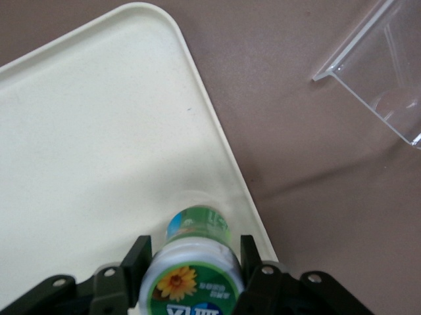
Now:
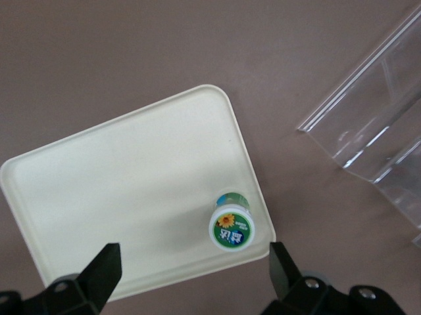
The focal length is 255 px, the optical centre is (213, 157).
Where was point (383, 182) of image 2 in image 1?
out of view
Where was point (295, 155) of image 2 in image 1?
[311, 127]
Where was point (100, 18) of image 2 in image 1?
out of view
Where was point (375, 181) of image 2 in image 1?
out of view
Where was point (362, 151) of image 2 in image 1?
out of view
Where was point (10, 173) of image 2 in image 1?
out of view
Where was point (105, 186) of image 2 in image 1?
out of view
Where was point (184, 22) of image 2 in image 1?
out of view
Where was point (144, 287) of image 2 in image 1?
out of view
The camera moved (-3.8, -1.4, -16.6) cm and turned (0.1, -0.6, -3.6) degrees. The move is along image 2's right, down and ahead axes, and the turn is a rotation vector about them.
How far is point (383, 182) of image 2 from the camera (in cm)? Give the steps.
Match in image 1: out of view, so can't triangulate
Estimated depth: about 35.3 cm
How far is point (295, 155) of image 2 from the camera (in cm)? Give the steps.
Match in image 1: (311, 127)
Lens distortion: small
Without the rotation = (311, 127) rotated by (-0.1, 0.6, 3.6) degrees = (316, 134)
Shift in x = 316 - 295 = 21 px
Pixels from centre = 316 - 213 = 103 px
Depth = (focal length * move right - pixels from centre * move ahead) / shift = (255 * (-3.8) - 103 * (-16.6)) / 21 = (-969 - (-1709.8)) / 21 = 740.8 / 21 = 35.3 cm
